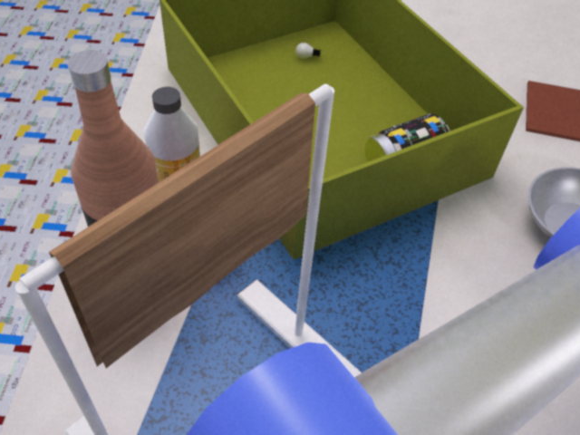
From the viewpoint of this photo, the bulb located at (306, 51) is 95.4 cm away.
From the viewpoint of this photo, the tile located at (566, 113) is 91.2 cm away.
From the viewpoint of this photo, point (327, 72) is 95.3 cm away.
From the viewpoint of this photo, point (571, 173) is 80.1 cm away.
